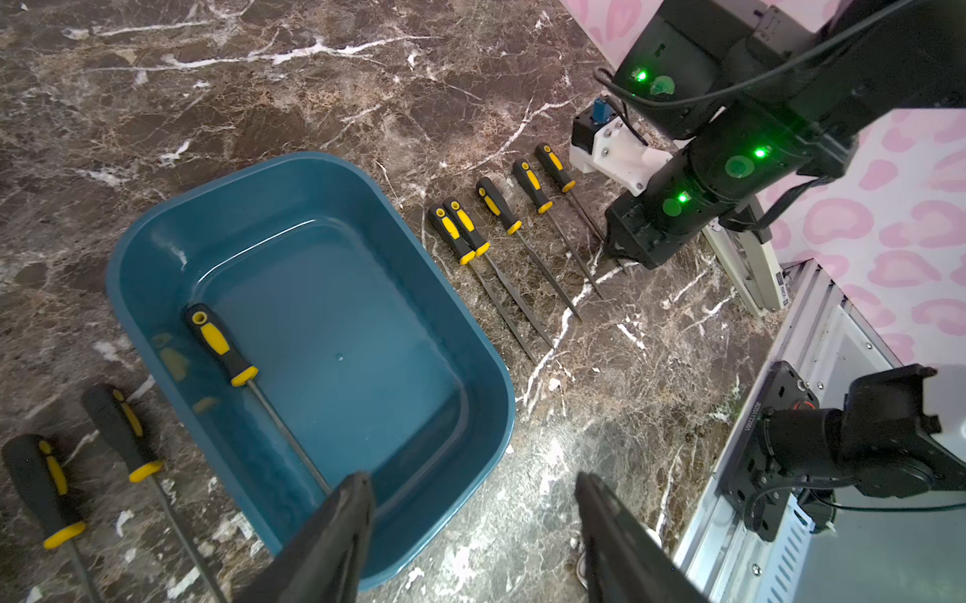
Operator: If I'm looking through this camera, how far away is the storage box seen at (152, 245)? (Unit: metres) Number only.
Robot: 0.205
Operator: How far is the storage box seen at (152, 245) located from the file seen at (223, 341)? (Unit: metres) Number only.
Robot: 0.068
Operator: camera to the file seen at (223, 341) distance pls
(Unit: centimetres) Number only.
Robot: 23.4
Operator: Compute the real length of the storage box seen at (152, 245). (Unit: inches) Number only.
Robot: 9.7
